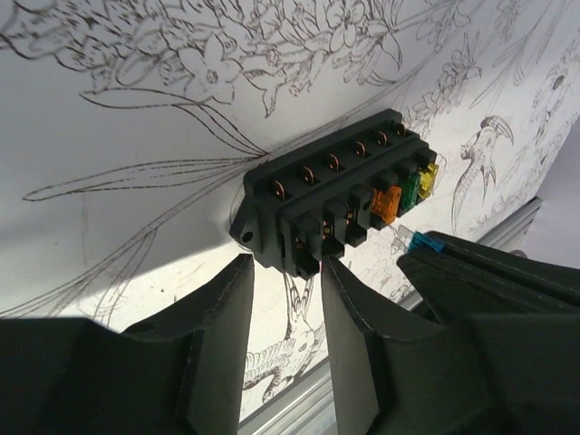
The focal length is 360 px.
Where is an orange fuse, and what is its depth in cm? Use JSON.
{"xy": [385, 204], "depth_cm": 16.2}
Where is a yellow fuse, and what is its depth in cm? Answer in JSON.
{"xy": [428, 177], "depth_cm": 17.6}
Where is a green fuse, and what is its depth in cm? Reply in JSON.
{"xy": [410, 188], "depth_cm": 17.0}
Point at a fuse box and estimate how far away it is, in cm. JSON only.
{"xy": [335, 195], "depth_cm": 14.5}
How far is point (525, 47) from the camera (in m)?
0.258
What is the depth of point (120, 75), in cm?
9.7
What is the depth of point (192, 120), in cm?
11.8
